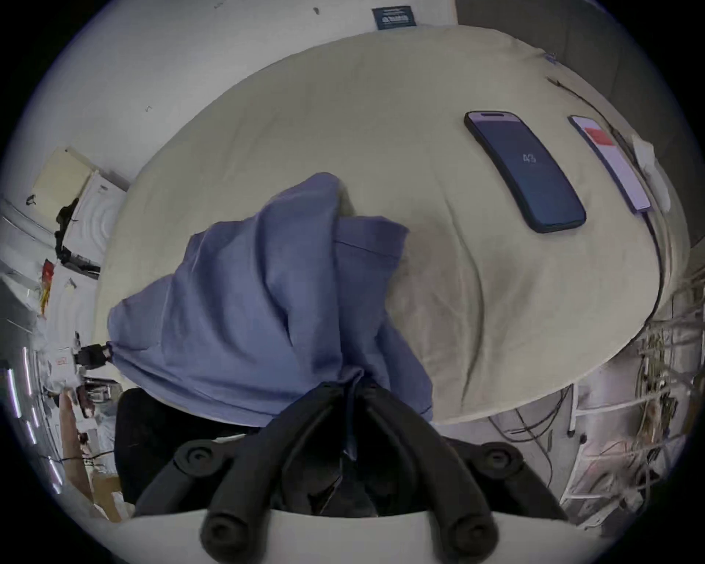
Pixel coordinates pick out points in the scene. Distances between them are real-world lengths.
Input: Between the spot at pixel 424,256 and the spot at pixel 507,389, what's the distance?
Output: 108 millimeters
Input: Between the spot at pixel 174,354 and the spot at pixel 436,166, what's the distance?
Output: 285 millimeters
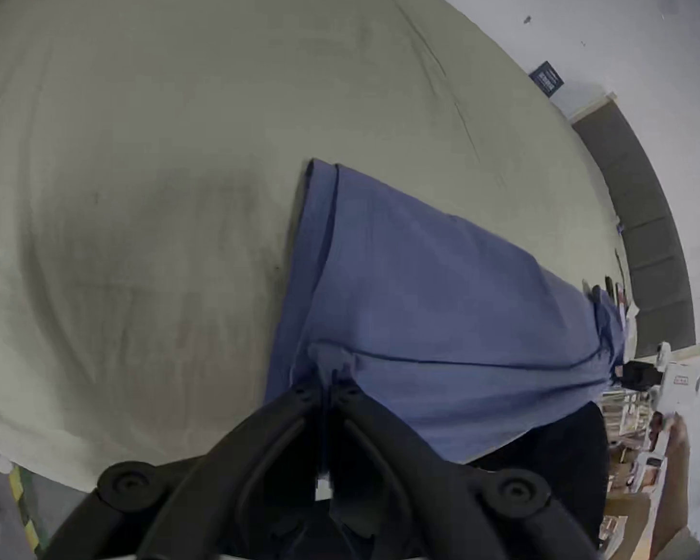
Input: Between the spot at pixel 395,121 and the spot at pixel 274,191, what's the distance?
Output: 115 millimeters
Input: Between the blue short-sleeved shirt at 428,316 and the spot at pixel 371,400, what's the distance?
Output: 84 millimeters
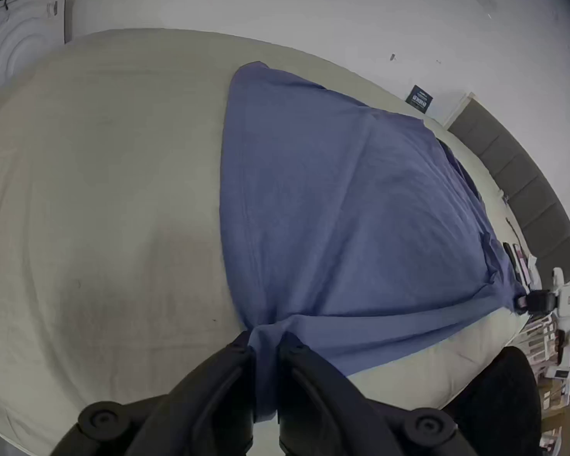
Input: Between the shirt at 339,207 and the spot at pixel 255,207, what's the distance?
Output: 81 millimeters
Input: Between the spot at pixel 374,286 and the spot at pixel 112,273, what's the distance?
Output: 198 millimeters
